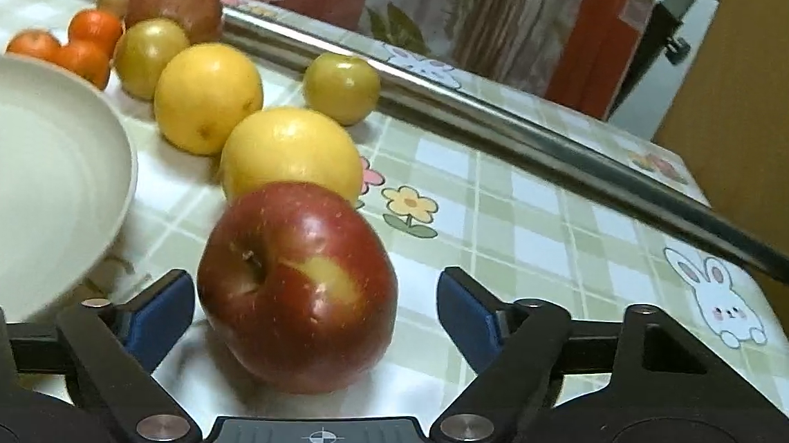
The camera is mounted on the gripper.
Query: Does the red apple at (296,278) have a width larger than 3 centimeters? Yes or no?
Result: Yes.
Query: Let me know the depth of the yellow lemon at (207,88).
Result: Looks like 23.4 centimeters.
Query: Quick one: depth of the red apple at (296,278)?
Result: 12.2 centimeters, roughly.
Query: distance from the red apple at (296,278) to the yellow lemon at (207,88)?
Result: Best guess: 13.5 centimeters.
